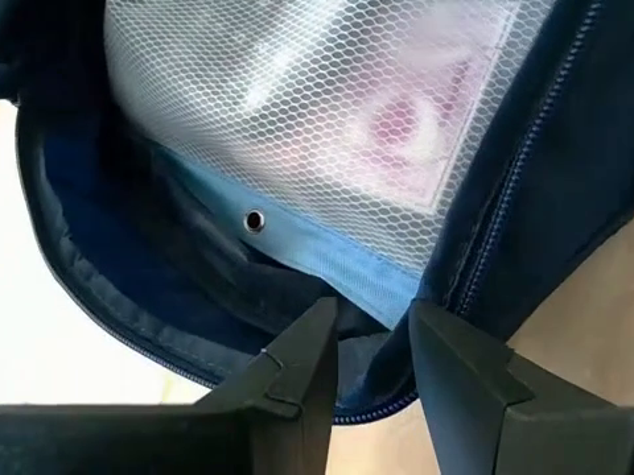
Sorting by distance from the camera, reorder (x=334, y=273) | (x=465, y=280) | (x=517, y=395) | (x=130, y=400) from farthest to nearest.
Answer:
(x=130, y=400), (x=334, y=273), (x=465, y=280), (x=517, y=395)

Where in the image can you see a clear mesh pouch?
[332, 107]

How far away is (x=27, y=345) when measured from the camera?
0.34m

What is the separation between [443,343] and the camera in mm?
79

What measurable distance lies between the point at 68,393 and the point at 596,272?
331mm

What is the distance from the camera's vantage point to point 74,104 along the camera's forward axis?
233 mm

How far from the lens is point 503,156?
0.386ft

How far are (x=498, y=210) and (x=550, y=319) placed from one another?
0.230 feet

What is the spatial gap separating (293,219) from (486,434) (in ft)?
0.50

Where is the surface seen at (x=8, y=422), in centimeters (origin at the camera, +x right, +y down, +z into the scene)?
(-2.4, 1.5, 3.4)

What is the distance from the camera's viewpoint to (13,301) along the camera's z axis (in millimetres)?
358

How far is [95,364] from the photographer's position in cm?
29.4

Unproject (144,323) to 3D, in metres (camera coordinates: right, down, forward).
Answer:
(-0.070, 0.035, 0.176)

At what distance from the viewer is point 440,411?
0.08 metres

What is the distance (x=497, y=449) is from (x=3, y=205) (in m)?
0.45

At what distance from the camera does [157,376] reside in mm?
260

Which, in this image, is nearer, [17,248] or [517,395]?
[517,395]

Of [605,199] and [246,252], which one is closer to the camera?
[605,199]
